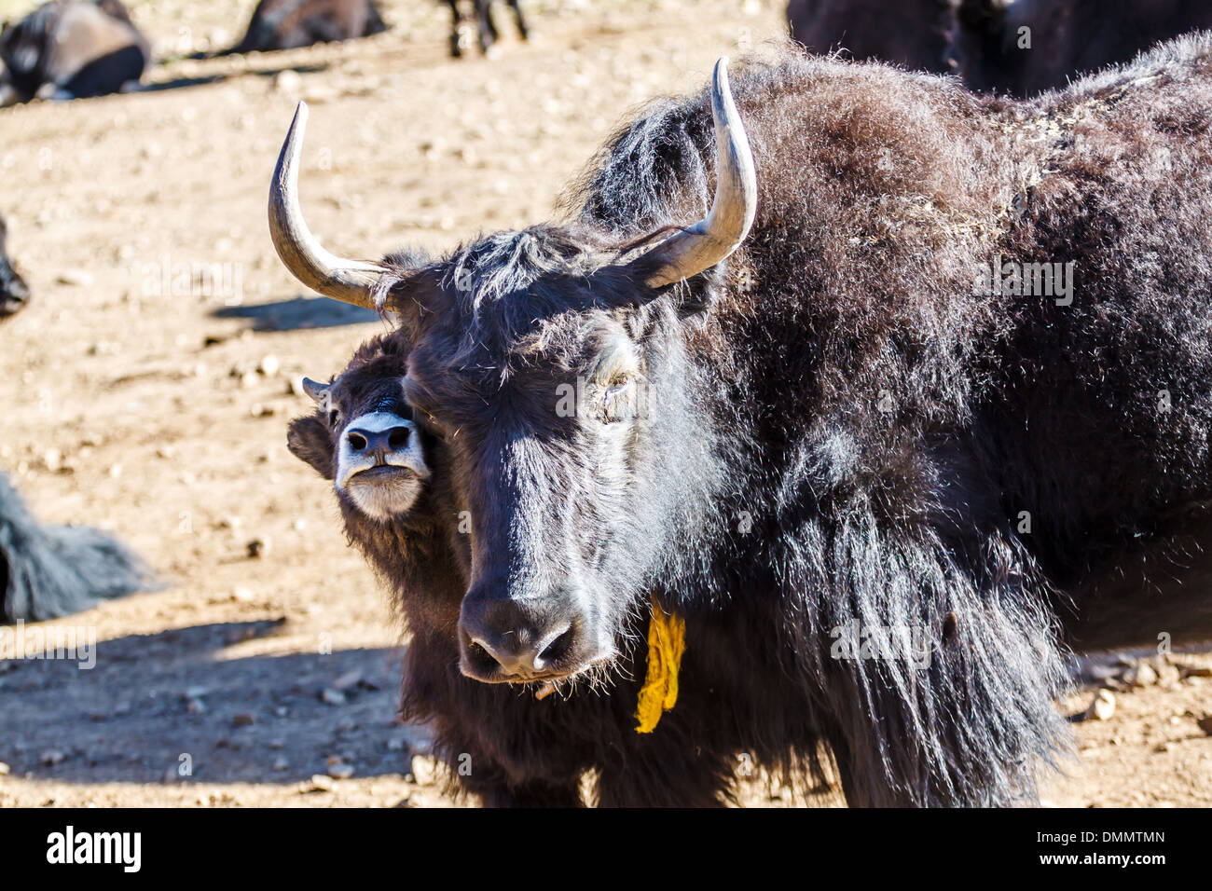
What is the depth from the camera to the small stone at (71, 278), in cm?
933.6
